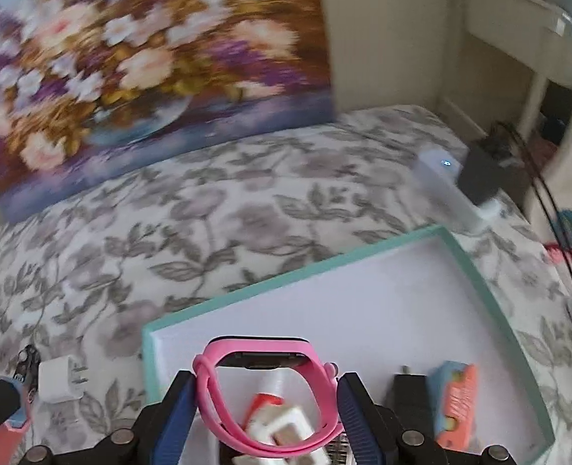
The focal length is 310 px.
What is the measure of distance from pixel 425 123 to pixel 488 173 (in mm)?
225

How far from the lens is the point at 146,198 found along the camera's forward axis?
0.37 metres

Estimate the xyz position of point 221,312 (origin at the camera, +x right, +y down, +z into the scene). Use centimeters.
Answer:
(-5.4, 6.6, 24.3)

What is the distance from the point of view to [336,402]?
0.11 meters

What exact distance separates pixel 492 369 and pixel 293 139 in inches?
14.32

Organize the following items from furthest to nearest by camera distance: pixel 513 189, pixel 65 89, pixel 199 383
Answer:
pixel 513 189 → pixel 65 89 → pixel 199 383

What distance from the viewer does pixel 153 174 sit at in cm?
40.2

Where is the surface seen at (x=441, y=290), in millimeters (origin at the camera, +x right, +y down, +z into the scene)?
(145, 47, 254)

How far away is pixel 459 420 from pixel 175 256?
11.78 inches

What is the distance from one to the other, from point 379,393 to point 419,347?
53mm

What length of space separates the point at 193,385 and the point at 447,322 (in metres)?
0.23

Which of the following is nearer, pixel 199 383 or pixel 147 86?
pixel 199 383

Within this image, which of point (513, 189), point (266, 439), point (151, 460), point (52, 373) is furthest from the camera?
point (513, 189)

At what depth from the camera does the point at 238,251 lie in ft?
0.98

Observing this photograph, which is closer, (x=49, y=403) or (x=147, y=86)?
(x=49, y=403)

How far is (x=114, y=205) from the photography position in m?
0.37

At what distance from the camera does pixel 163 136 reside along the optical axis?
0.40m

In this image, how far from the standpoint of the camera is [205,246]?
1.012 feet

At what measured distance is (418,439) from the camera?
0.06 metres

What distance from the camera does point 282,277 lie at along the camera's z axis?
243 mm

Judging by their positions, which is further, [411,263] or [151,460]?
[411,263]

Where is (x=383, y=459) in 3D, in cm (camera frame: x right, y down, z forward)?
(2.6, 5.4, 5.8)

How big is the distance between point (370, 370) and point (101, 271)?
297 millimetres
